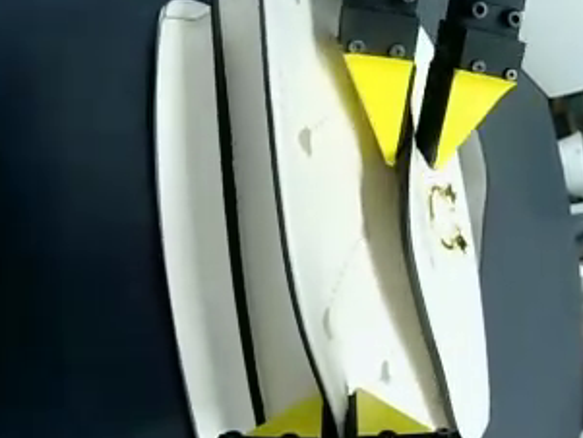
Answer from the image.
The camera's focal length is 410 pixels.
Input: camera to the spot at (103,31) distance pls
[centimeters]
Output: 12.8 cm.
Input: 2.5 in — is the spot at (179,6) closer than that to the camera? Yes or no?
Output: No.
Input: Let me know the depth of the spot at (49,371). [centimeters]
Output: 10.1 cm.
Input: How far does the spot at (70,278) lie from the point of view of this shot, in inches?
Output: 4.4 in.
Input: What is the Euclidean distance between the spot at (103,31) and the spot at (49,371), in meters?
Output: 0.115 m.
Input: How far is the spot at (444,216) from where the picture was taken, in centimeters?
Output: 15.3 cm.
